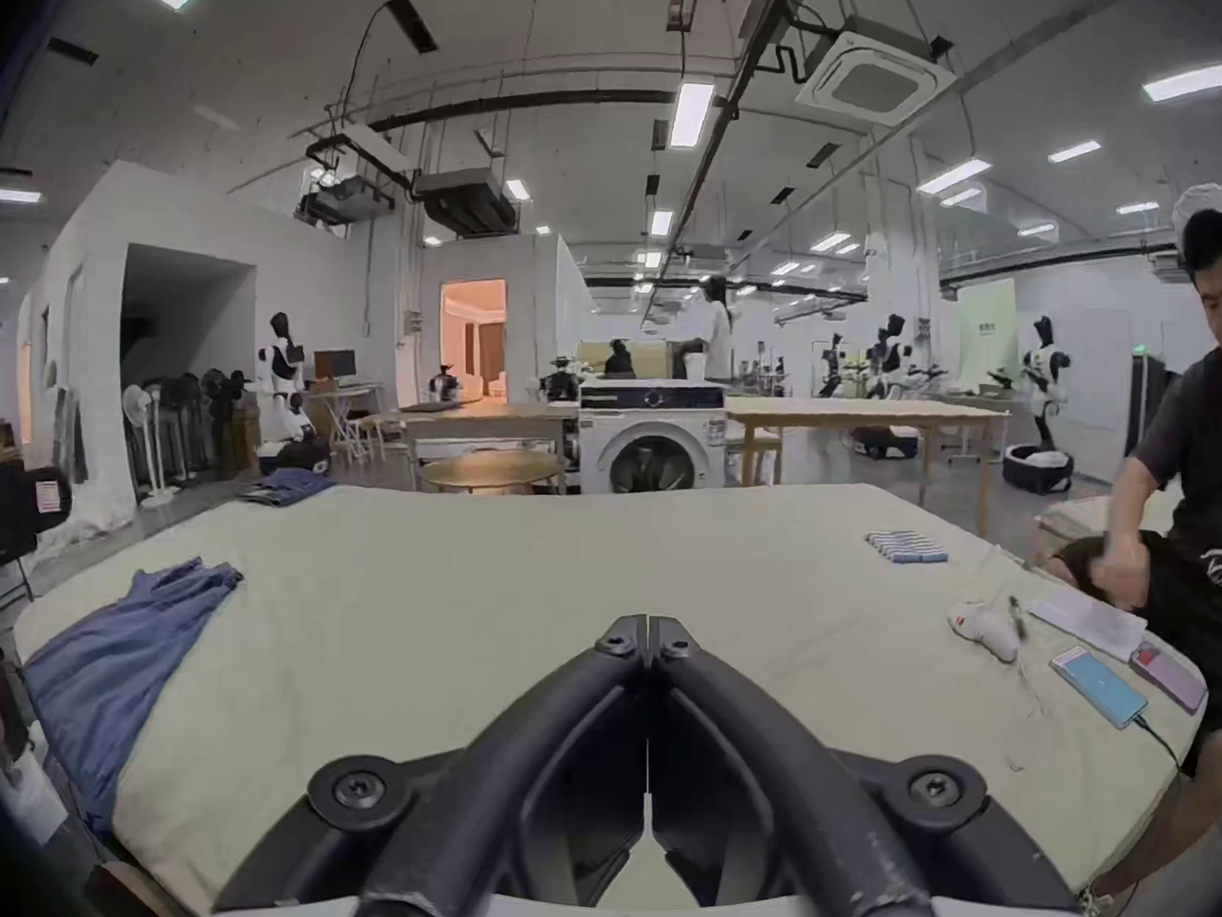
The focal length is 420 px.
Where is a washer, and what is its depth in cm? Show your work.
Position in the image: (648, 435)
Opposite edges: (579, 436), (724, 436)
Size in the image = 724 - 579 = 145 px
True size ≈ 58.1 cm
Distance = focal length · true size / size in the image = 420 · 58.1 / 145 = 168.3 cm
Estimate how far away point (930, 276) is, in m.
5.548
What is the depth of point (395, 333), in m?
5.364
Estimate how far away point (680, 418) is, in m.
1.630
